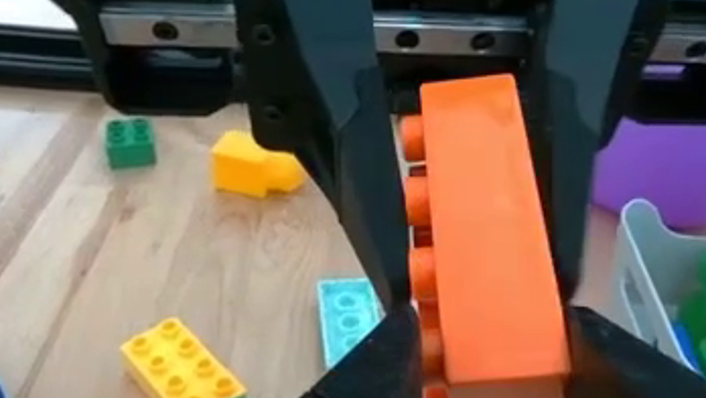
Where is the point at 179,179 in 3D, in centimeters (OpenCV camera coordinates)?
(-12.2, -1.3, 48.5)

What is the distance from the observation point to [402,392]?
7.4 centimetres

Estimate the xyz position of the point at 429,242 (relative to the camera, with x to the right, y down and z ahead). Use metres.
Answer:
(0.015, 0.008, 0.123)

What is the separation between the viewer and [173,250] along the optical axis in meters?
0.425

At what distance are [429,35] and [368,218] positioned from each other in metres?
0.065

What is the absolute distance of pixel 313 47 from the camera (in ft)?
0.477

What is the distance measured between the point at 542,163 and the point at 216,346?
0.272 metres

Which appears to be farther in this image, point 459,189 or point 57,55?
point 57,55

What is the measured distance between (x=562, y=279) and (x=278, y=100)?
8.6 cm

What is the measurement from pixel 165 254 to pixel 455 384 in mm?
350

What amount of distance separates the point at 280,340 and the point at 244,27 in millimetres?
246

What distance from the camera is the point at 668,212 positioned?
440 mm

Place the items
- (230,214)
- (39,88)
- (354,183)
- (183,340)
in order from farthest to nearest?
1. (39,88)
2. (230,214)
3. (183,340)
4. (354,183)

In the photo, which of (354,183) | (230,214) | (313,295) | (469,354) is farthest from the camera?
(230,214)

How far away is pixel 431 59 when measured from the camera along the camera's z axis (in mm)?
180

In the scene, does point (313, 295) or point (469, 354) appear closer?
point (469, 354)

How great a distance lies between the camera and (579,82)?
0.143 meters

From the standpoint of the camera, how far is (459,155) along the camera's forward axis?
122 mm

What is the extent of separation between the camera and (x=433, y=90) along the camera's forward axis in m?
0.132

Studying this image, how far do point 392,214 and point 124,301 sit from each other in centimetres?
30.2

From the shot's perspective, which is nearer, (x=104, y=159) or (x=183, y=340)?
(x=183, y=340)

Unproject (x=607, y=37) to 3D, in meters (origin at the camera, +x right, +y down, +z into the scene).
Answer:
(0.059, -0.037, 0.146)

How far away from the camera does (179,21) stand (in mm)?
169
